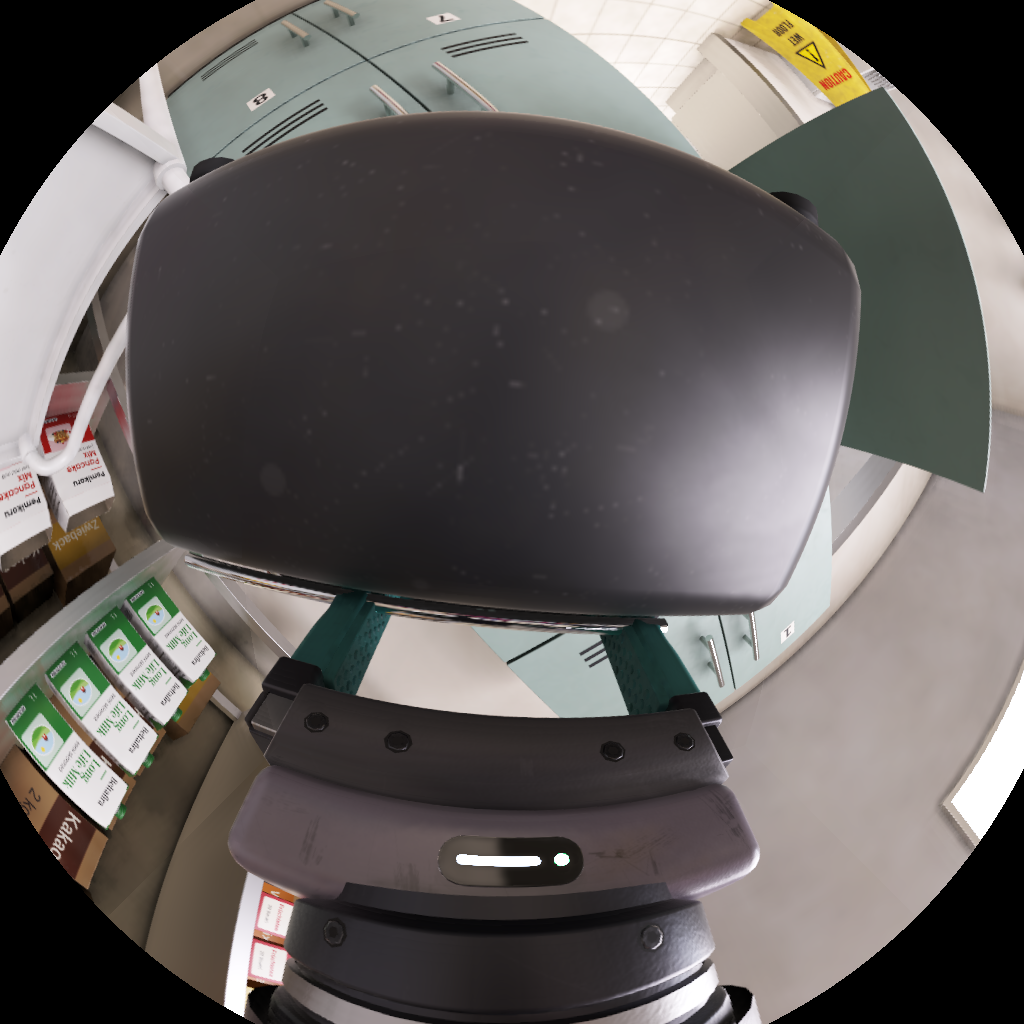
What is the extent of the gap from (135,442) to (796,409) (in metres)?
0.20

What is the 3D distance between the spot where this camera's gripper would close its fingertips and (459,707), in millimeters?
921

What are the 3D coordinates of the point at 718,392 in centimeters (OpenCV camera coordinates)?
(4.7, -2.7, 6.6)

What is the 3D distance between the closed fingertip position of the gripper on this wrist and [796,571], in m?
0.59

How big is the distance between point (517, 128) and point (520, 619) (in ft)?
0.43

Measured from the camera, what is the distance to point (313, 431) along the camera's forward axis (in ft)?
0.23

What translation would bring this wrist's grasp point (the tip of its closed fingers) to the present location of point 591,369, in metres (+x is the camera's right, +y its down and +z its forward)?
(0.022, -0.049, -0.102)

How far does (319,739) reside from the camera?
0.139ft

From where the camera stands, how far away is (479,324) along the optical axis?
0.06m

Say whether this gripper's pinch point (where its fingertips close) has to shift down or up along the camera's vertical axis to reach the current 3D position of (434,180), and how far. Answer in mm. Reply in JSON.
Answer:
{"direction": "up", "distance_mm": 89}

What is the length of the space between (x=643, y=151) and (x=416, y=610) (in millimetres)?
140

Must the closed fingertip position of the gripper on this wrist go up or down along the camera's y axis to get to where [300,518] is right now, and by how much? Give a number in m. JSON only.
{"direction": "up", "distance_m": 0.019}

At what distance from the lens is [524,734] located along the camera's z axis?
52 millimetres

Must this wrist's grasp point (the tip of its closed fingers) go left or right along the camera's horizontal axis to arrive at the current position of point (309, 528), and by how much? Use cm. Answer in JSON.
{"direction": "left", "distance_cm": 4.6}

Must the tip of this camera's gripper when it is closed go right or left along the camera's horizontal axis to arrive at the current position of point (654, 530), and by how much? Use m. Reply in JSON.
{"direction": "right", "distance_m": 0.041}

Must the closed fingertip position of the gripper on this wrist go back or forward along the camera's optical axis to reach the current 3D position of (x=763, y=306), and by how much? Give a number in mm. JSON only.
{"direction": "back", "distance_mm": 111}

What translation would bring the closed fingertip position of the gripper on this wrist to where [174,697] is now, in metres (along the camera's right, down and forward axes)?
(-0.542, 0.281, 0.139)

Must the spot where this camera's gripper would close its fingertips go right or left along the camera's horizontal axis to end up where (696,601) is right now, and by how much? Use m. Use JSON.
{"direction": "right", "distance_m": 0.061}

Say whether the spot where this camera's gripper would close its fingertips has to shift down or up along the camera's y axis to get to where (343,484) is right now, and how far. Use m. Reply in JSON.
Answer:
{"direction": "up", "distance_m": 0.027}

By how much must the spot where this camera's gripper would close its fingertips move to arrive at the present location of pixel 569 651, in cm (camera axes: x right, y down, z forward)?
(8.3, 16.6, 26.6)
